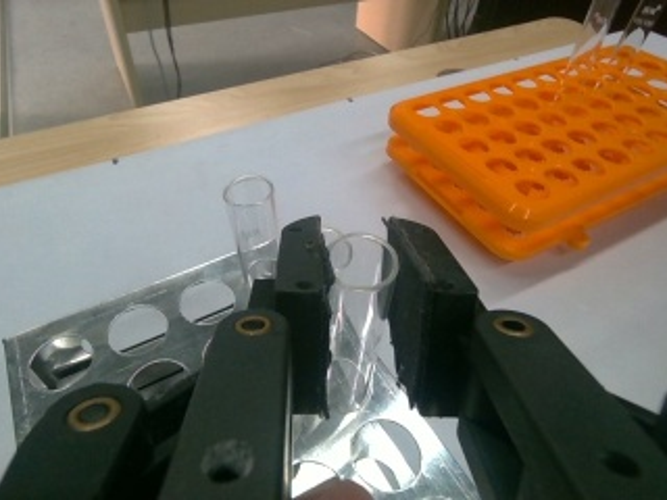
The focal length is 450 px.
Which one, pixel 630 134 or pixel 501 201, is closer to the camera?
pixel 501 201

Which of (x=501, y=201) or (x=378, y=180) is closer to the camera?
(x=501, y=201)

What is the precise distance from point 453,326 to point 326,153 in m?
0.274

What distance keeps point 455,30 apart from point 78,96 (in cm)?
145.5

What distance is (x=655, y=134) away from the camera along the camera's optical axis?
29.3 centimetres

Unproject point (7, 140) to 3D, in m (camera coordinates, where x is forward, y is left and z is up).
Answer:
(0.361, 0.273, 0.092)

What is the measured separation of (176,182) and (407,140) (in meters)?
0.157

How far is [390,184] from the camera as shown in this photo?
319mm

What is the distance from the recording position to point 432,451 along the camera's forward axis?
0.186 metres

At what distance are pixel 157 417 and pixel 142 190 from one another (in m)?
0.260

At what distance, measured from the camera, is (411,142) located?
284 millimetres

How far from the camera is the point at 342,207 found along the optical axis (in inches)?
11.73

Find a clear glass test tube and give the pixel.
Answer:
(361, 290)

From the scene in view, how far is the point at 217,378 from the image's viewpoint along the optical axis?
61 millimetres

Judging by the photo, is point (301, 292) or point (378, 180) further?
point (378, 180)

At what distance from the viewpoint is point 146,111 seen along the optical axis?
40.3 cm

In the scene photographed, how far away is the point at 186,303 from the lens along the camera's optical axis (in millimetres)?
237

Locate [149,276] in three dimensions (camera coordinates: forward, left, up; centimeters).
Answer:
(24.8, 10.3, -1.5)
